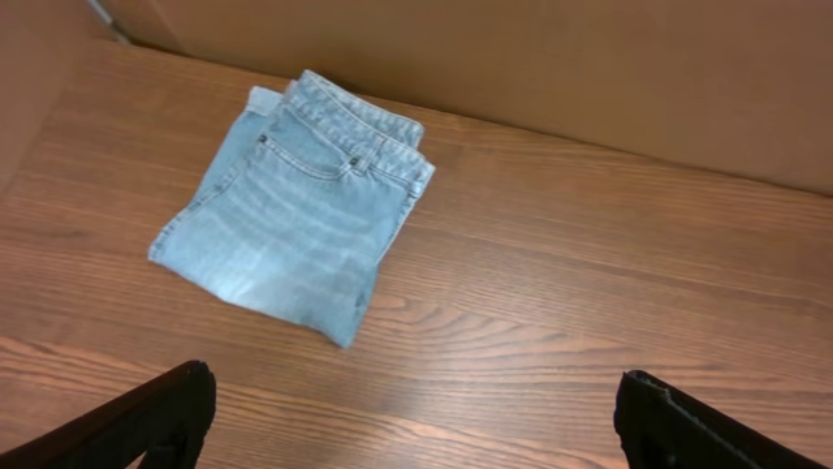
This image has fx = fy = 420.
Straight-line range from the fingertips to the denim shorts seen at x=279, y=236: 39 centimetres.
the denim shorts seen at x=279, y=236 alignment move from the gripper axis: Left 15 centimetres; down 13 centimetres.
